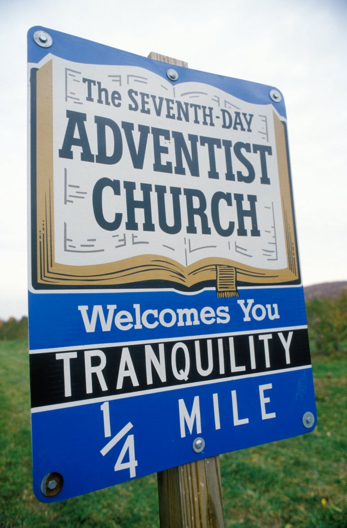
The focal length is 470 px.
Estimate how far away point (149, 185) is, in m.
0.863
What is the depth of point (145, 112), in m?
0.895
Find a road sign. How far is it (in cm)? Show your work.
Location: (158, 268)
Edges: (145, 59), (167, 464)
Apparent size = sqrt((167 - 145)^2 + (464 - 59)^2) = 406 px
Physical size ≈ 72.0 cm
Depth = focal length * physical size / apparent size = 470 * 72.0 / 406 = 83.3 cm
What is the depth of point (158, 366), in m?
0.804
